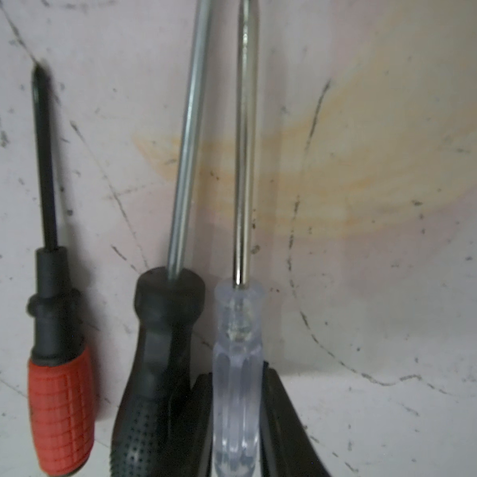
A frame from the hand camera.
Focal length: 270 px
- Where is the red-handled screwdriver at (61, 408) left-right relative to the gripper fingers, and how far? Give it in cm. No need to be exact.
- left by 6 cm
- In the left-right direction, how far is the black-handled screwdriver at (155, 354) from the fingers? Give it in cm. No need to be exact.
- left by 2 cm
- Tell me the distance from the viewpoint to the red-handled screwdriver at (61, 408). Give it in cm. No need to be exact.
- 9 cm
